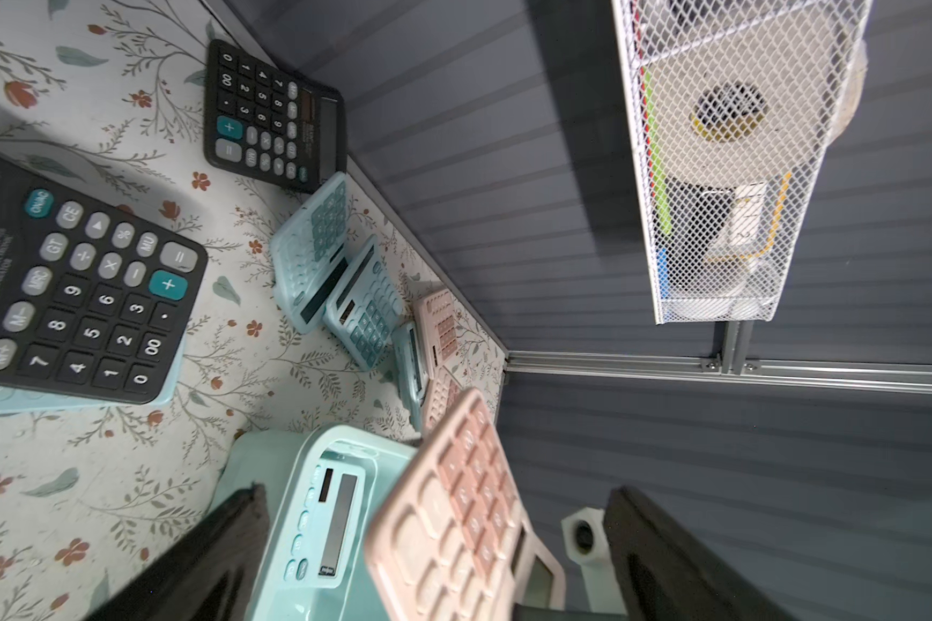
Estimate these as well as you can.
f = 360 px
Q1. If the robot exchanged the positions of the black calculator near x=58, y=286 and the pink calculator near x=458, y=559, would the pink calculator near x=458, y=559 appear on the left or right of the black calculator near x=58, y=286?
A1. left

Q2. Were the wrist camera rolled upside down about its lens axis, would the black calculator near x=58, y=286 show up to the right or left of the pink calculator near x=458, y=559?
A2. right

